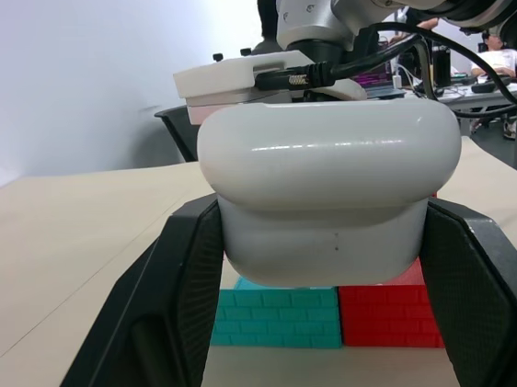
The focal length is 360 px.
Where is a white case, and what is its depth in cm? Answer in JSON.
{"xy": [330, 195], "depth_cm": 7.4}
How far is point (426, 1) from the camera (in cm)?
21.8
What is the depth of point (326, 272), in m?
0.09
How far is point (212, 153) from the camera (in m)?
0.07
